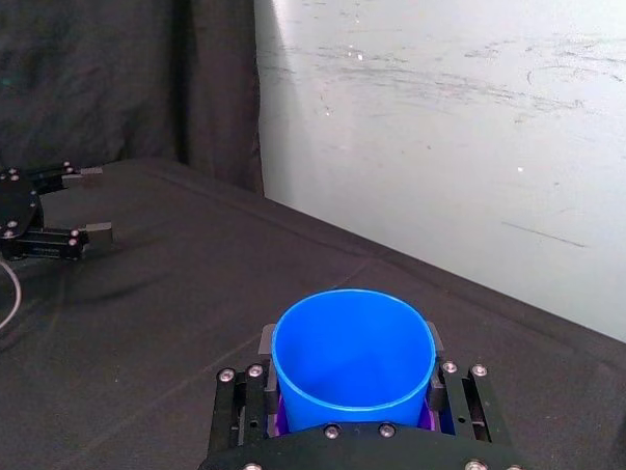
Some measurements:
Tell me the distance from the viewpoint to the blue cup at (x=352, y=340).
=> 0.186 m
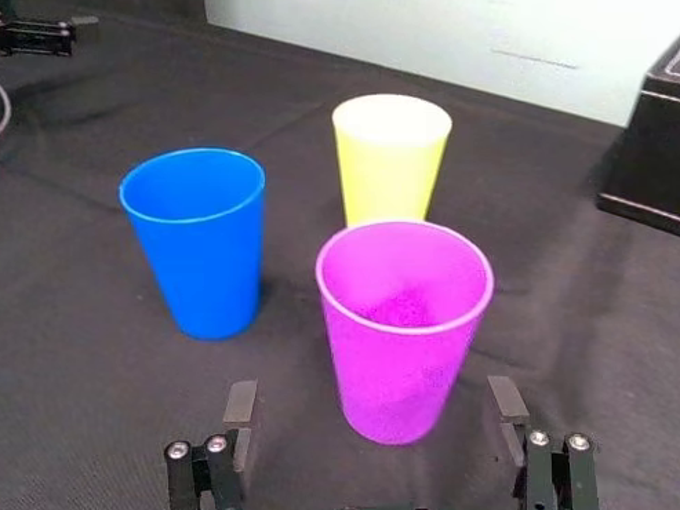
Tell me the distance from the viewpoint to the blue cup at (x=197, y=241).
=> 0.227 m
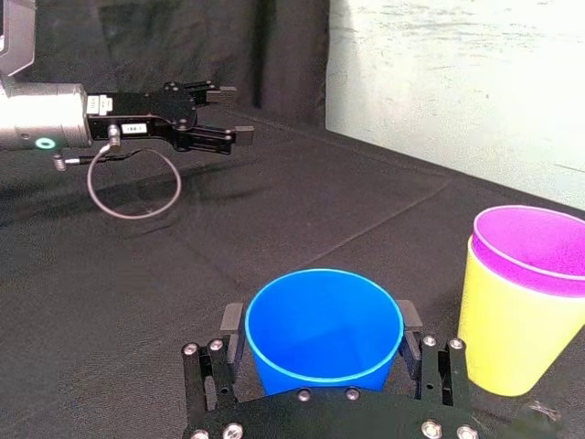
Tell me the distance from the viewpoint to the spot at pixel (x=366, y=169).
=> 0.490 m
